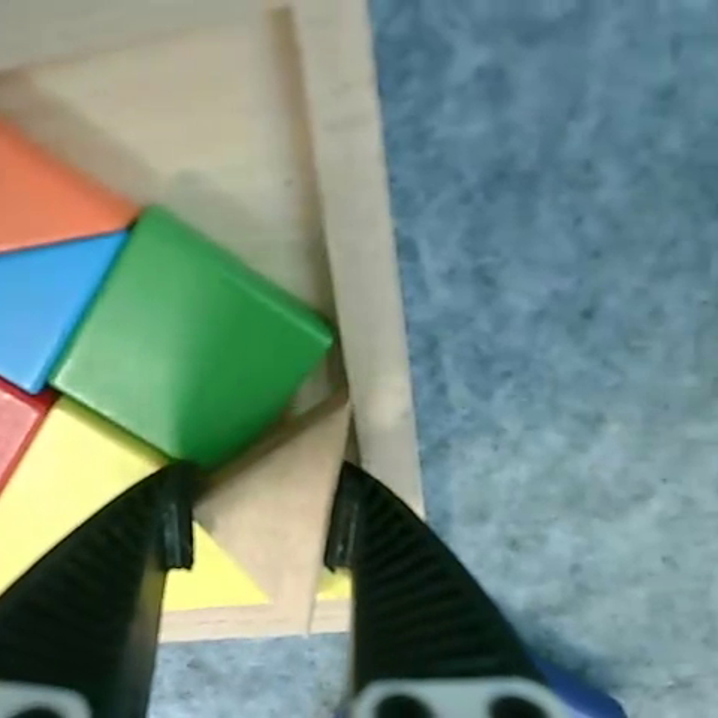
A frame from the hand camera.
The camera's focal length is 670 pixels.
Operator: Ignore everything else; how wide is the green square?
a: 2.3 inches
b: 1.4 inches
c: 0.9 inches
d: 0.5 inches
Robot: b
Operator: What's the 3D distance the green square near x=190, y=350 to the light blue triangle near x=8, y=310?
Robot: 1.2 inches
Operator: Could you estimate how far the green square is from the camera?
a: 15.7 inches
b: 8.3 inches
c: 4.4 inches
d: 2.4 inches
Robot: c
